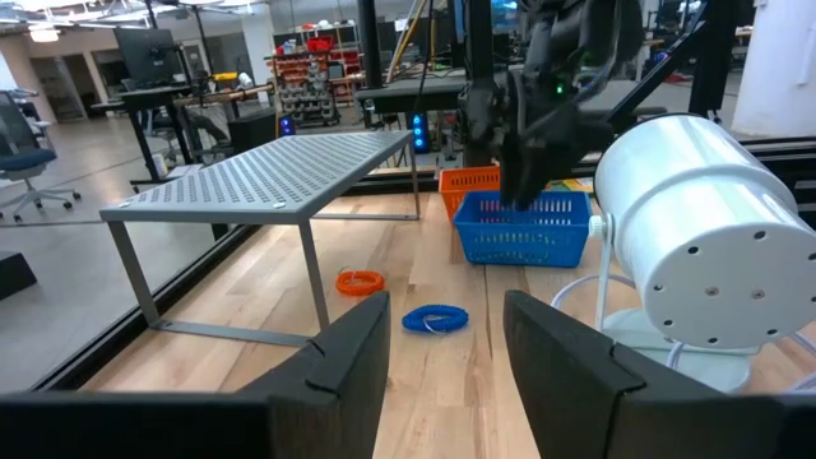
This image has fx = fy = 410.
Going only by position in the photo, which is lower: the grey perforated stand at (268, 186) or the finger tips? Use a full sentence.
The finger tips are lower in the photo.
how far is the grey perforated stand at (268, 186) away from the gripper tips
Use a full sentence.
Distance from the claw tips to the grey perforated stand is estimated at 328 millimetres.
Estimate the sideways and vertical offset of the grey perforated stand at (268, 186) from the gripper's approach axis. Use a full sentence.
Aligning the claw with the grey perforated stand at (268, 186) in the gripper's own frame takes 149 millimetres left and 37 millimetres down.
